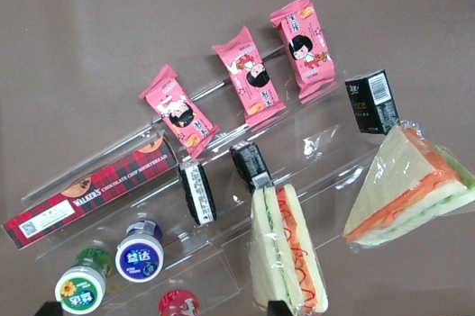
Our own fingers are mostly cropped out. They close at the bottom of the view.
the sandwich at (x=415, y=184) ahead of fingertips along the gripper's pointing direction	18 centimeters
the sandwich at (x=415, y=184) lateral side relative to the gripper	Right
